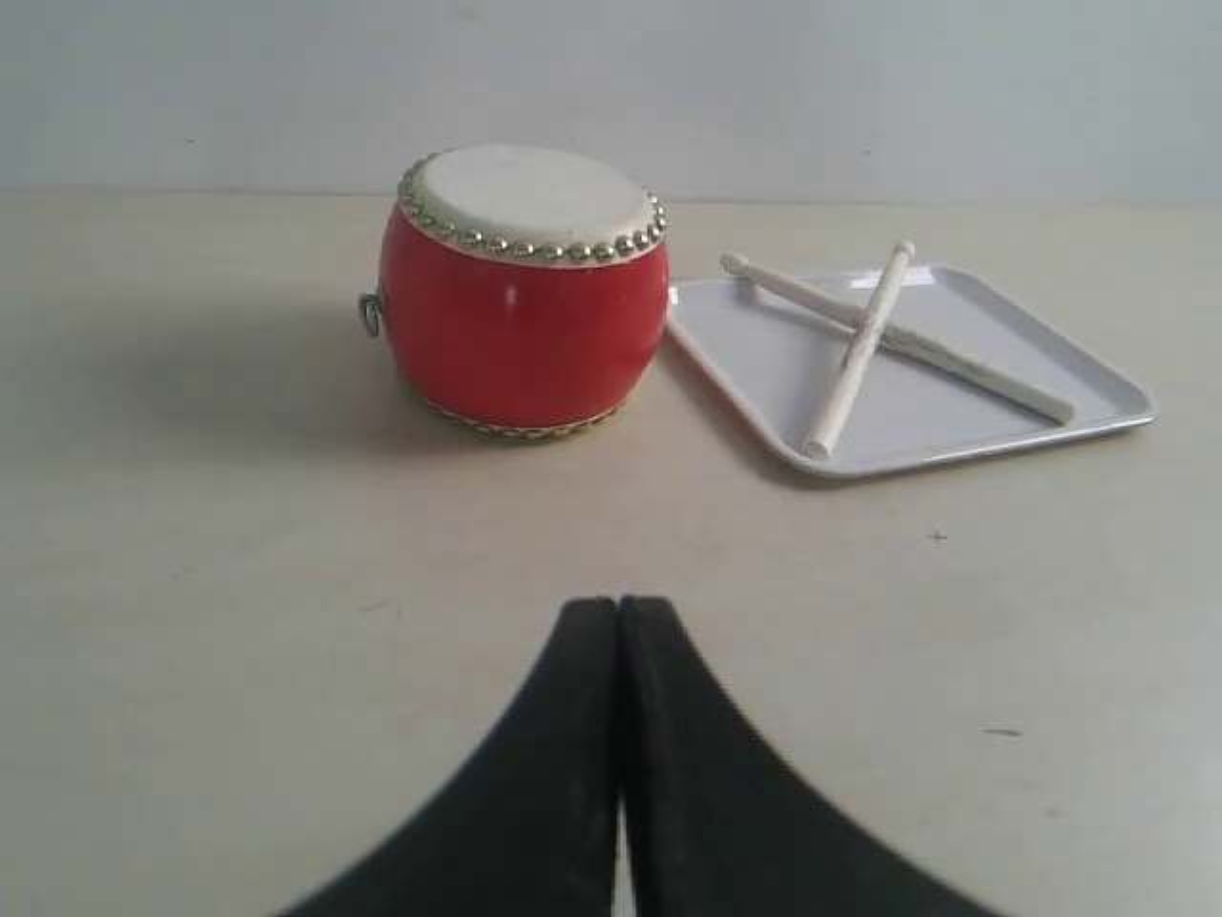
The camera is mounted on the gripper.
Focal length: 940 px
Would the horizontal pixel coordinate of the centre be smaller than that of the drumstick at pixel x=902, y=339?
yes
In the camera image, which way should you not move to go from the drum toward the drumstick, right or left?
left
